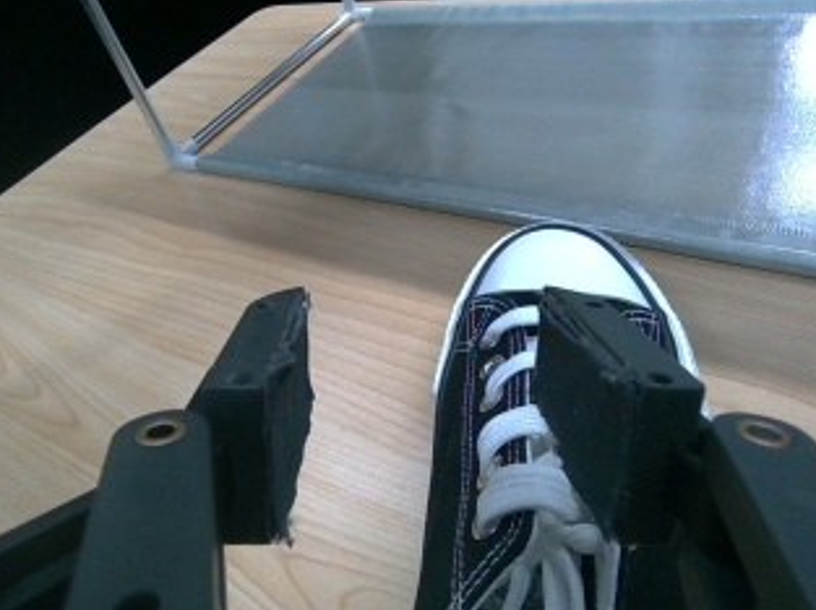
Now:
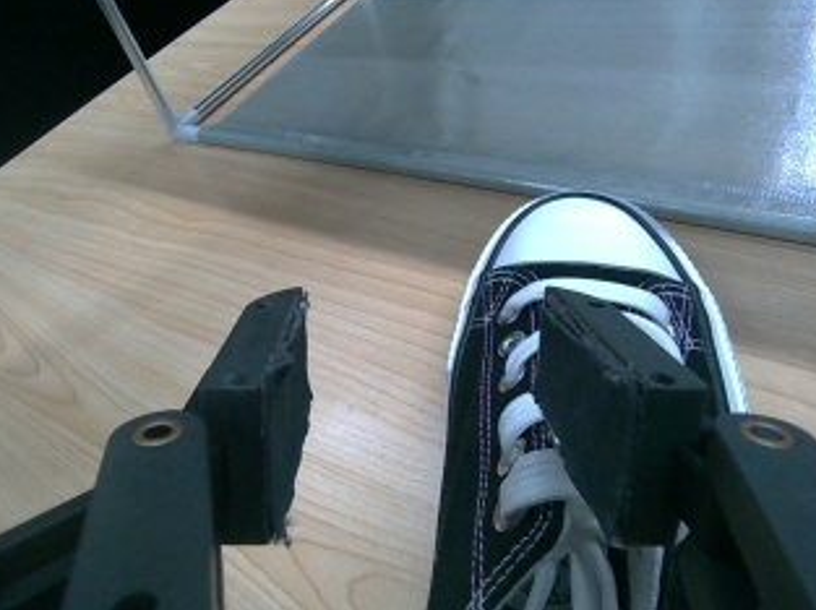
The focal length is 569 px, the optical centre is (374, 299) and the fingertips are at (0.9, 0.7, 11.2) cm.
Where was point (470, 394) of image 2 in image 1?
[455, 414]
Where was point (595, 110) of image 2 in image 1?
[575, 143]
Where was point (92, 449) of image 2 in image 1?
[92, 470]
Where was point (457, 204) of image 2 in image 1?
[444, 233]
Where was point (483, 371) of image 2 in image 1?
[465, 393]
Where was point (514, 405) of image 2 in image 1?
[492, 424]
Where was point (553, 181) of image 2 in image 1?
[535, 210]
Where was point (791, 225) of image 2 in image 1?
[754, 253]
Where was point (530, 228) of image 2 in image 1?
[511, 257]
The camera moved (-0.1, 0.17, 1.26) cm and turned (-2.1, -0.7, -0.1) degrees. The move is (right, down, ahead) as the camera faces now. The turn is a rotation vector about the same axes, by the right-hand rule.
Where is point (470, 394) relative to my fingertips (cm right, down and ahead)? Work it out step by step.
Same point in image 1: (455, 414)
Lens distortion: small
Corrected for the turn = (455, 414) rotated by (2.1, 0.7, 0.1) degrees = (461, 393)
Shift in x = 461 - 470 = -9 px, too small to triangulate
Estimated depth: about 17.0 cm
Right of the camera = (x - centre x) * depth / focal length = (470 - 374) * 17.0 / 569 = 2.9 cm
Down from the camera = (y - centre y) * depth / focal length = (394 - 299) * 17.0 / 569 = 2.8 cm
From the fingertips = (right, down, depth) - fingertips = (2.9, 2.8, 17.0) - (0.9, 0.7, 11.2) = (2.0, 2.1, 5.8) cm
Would the fingertips close on that exact spot? no
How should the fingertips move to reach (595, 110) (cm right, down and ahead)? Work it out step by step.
Same point in image 1: (575, 143)
Lens distortion: small
Corrected for the turn = (575, 143) rotated by (2.1, 0.7, 0.1) degrees = (585, 120)
Shift in x = 585 - 595 = -10 px
Pixels from centre = 585 - 374 = 211 px
Depth = (focal length * move right - pixels from centre * move ahead) / shift = (569 * (-0.1) - 211 * 1.26) / (-10) = (-56.9 - 265.86) / (-10) = -322.76 / (-10) = 32.3 cm
Right of the camera: about 12.7 cm
Down from the camera: about -10.8 cm
From the fingertips = (right, down, depth) - fingertips = (12.7, -10.8, 32.3) - (0.9, 0.7, 11.2) = (11.8, -11.5, 21.1) cm
Would the fingertips close on that exact spot? no
